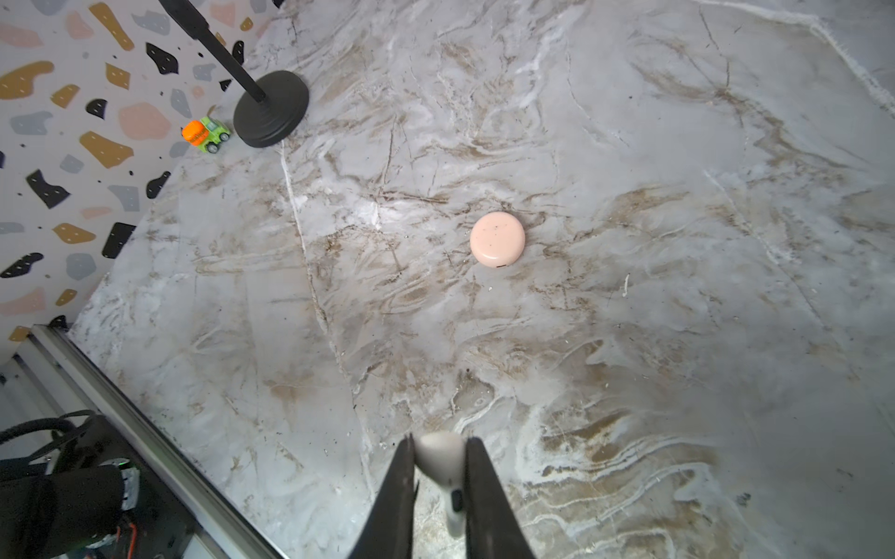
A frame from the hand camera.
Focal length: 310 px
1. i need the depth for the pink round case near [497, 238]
Approximately 11.0 in.
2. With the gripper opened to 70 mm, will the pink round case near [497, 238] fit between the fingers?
Yes
